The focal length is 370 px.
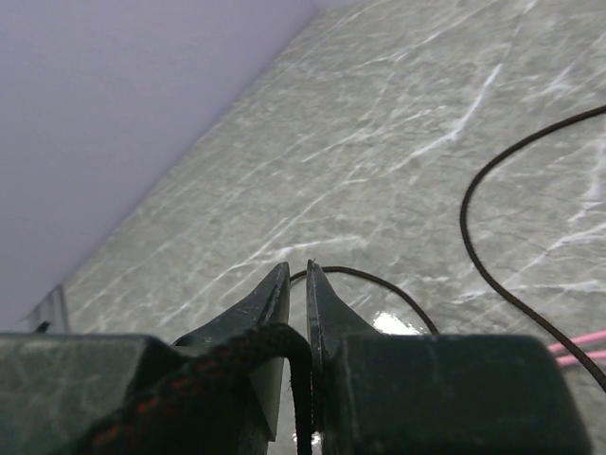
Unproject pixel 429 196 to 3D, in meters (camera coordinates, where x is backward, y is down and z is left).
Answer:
(-0.313, -0.024, -0.100)

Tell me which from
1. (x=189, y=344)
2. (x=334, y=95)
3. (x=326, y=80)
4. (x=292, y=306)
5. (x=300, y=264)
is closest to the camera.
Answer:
(x=189, y=344)

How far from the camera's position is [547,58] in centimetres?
33.3

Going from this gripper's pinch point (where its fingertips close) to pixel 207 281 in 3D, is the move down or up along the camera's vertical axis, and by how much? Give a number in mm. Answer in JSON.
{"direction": "down", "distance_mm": 43}

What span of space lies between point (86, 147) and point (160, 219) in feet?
0.57

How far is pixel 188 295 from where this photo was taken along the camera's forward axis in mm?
414

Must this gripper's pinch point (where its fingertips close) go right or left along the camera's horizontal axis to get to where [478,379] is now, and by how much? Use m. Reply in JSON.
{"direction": "right", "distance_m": 0.020}

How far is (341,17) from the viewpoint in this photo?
0.66 meters

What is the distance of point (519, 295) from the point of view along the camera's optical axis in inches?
9.01

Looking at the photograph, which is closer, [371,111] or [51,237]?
[371,111]

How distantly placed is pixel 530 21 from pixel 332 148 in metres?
0.24

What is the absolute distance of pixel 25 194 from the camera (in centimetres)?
56.4

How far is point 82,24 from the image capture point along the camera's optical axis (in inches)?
21.31

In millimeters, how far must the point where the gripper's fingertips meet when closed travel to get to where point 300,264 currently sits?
199

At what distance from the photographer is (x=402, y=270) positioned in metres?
0.28

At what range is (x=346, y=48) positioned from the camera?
1.878 feet

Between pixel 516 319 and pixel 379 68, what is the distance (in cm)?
37.1

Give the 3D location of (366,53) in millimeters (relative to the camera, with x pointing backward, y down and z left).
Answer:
(-526, -244, -81)

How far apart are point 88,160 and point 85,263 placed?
173 millimetres

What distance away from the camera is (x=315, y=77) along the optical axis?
0.57 meters

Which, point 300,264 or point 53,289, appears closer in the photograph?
point 300,264

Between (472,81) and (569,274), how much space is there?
0.754 feet

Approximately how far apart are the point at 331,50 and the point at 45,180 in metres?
0.49

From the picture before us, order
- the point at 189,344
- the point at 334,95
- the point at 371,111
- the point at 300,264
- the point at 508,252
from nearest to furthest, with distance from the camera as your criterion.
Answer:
the point at 189,344, the point at 508,252, the point at 300,264, the point at 371,111, the point at 334,95

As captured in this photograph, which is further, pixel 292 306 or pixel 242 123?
pixel 242 123

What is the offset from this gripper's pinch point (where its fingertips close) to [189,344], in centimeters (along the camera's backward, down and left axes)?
(7.9, 0.4, 1.7)

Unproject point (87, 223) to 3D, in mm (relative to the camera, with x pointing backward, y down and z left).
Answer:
(-625, -4, 377)
